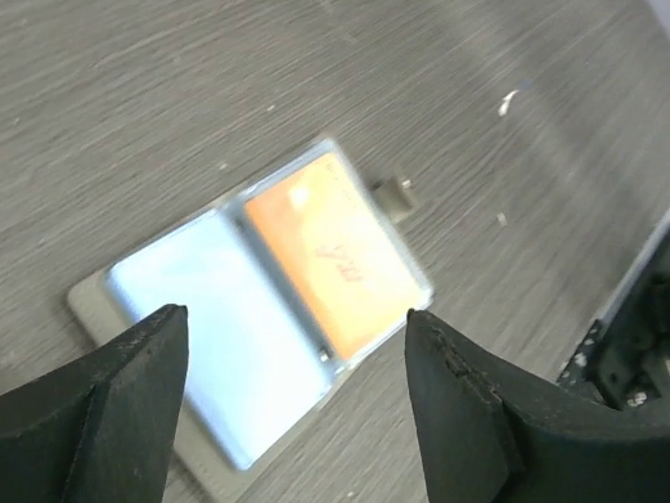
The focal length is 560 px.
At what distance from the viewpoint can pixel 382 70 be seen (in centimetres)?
33.2

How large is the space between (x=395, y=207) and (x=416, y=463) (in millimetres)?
130

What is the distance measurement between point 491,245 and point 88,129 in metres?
0.235

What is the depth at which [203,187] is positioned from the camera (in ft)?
0.824

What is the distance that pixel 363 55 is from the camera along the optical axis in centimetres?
32.6

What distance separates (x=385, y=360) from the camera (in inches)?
11.04

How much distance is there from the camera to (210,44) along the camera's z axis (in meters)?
0.273

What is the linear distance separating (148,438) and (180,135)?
0.173 metres

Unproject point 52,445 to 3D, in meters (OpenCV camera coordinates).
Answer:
(-0.035, 0.024, 0.067)

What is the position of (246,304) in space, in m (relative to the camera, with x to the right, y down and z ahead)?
(-0.038, 0.022, 0.234)

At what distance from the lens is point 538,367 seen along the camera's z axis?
0.338 metres

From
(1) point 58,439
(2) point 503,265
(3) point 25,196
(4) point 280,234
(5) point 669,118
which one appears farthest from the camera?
(5) point 669,118

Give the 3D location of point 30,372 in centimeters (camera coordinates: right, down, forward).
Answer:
(-11.2, 4.4, 19.6)

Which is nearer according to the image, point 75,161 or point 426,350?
point 426,350

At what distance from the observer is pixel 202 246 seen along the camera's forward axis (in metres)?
0.230

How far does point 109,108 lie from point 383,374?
17.9 cm

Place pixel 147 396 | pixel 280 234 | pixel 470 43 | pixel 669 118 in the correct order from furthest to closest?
pixel 669 118 → pixel 470 43 → pixel 280 234 → pixel 147 396

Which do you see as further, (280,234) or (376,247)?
(376,247)

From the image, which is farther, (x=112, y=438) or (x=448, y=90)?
(x=448, y=90)

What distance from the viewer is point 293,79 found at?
295 mm

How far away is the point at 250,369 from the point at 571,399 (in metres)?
0.160

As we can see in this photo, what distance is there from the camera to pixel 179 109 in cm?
25.5

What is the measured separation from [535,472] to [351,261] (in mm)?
197
